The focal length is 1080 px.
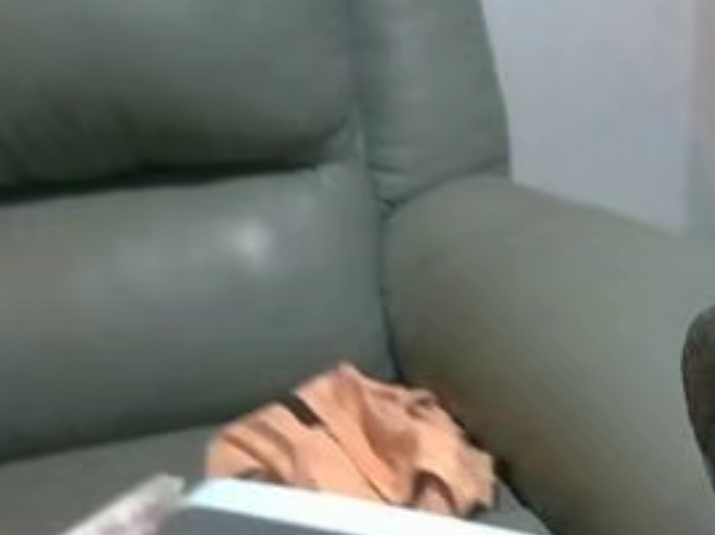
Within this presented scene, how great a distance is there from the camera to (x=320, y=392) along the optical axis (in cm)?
97.7

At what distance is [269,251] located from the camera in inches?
41.66

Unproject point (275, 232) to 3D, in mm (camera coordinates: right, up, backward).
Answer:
(-83, 34, -1066)

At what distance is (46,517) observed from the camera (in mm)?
896

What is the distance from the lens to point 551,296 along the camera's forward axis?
0.91m

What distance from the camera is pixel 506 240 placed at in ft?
3.26

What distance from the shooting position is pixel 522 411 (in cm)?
87.0

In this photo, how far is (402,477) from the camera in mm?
864

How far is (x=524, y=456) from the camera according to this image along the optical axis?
0.86m

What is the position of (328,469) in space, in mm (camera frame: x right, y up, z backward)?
(-26, -166, -889)

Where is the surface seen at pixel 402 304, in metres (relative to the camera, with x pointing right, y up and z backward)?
(0.042, -0.036, -1.066)

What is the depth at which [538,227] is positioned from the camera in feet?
3.26
